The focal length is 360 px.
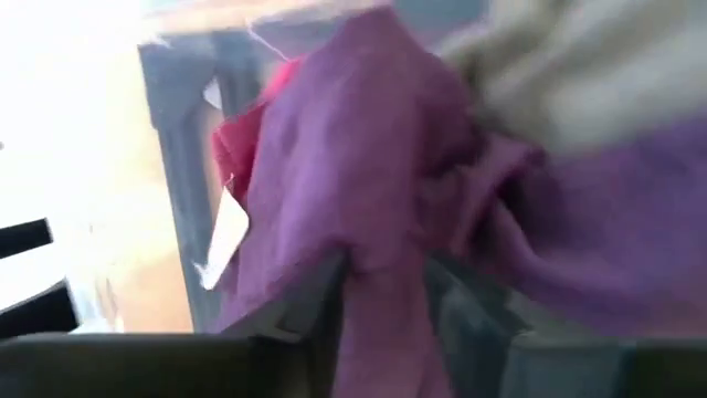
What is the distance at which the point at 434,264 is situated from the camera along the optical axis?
9.5cm

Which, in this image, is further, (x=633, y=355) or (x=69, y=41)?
(x=69, y=41)

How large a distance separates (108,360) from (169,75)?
0.285m

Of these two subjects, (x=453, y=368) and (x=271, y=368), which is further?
(x=453, y=368)

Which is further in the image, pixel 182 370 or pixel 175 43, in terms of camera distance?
pixel 175 43

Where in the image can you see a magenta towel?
(244, 139)

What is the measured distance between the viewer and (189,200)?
11.22 inches

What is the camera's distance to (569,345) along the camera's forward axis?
0.047 metres

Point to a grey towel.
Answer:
(586,76)

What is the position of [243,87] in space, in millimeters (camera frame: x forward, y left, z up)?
(255, 81, 82)

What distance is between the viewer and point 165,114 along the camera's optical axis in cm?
27.7

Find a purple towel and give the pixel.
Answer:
[366,166]

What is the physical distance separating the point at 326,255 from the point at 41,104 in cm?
34.5

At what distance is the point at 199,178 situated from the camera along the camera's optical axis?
0.917 feet

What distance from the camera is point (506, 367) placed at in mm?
61

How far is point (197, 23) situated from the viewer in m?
0.255

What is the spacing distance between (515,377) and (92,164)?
358 mm

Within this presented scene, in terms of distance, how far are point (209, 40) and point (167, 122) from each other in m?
0.072

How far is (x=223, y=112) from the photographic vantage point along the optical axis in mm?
262

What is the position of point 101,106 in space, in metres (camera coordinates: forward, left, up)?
(0.291, 0.209, 0.078)
